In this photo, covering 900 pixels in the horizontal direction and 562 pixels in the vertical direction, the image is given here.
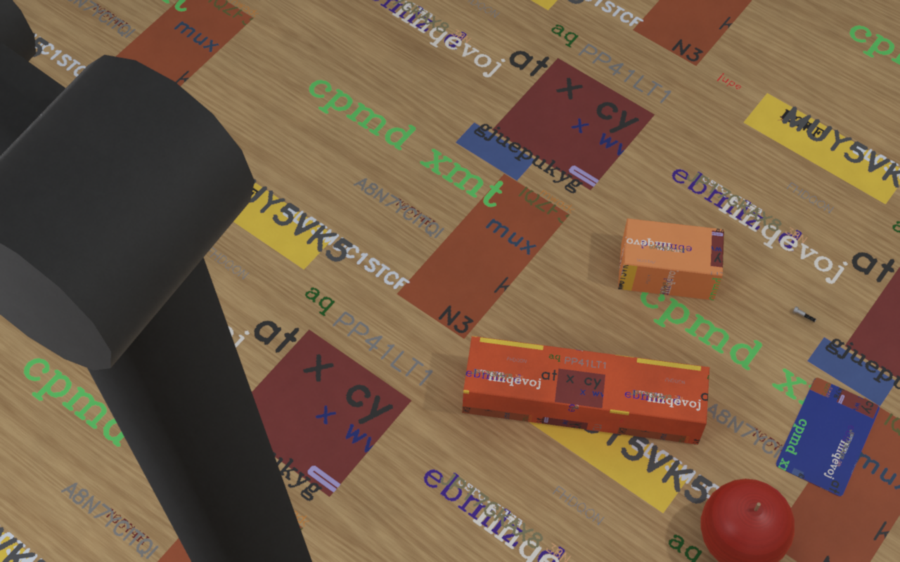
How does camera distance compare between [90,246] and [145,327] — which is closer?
[90,246]

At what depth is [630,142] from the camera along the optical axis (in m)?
1.257

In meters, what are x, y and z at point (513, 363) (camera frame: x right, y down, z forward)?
(0.048, 0.062, 1.103)

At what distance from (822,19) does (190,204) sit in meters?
1.024

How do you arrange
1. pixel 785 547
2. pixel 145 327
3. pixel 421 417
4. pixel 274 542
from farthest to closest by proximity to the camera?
pixel 421 417
pixel 785 547
pixel 274 542
pixel 145 327

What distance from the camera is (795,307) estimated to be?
3.840 feet

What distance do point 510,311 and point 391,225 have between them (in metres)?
0.126

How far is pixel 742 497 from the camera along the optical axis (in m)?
1.031

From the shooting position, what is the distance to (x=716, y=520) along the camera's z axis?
1.031 meters

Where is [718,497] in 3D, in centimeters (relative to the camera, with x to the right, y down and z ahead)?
(19.1, 15.4, 104.0)

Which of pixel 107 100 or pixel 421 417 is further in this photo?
pixel 421 417

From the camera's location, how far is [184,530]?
0.580m

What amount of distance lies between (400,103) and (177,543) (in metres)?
0.432

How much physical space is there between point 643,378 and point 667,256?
110 mm

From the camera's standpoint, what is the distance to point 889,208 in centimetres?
122.7

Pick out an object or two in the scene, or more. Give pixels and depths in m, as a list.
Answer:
- bolt (803,314): 1.169 m
- card (827,436): 1.120 m

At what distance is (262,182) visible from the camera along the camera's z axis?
48.40 inches

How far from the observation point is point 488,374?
43.21 inches
